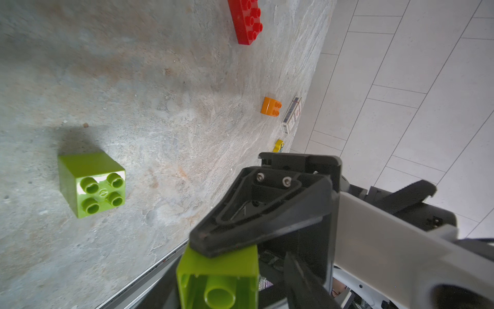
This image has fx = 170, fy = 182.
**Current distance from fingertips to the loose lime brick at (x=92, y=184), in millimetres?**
About 114 mm

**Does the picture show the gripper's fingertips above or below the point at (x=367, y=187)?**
Below

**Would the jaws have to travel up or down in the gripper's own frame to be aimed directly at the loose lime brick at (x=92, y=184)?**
Up

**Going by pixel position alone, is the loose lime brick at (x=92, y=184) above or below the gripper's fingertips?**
Above

